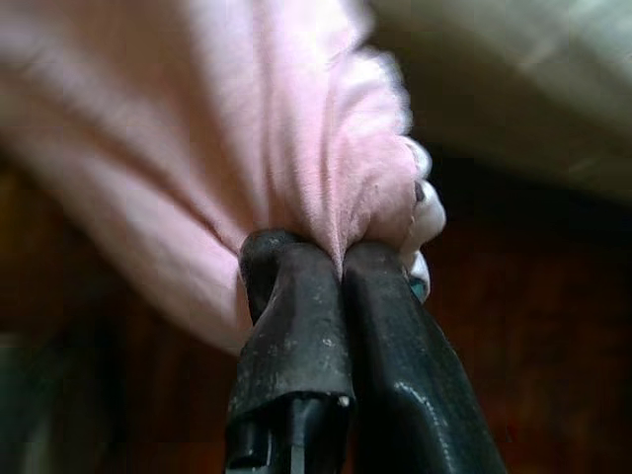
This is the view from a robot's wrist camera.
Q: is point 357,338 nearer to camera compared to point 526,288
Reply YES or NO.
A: YES
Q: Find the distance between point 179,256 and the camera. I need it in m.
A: Roughly 0.115 m from the viewpoint.
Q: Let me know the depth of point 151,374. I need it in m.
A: Estimated at 0.863 m.
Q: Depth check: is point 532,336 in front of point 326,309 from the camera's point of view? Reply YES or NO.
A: NO
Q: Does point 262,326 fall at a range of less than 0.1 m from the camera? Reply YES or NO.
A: YES
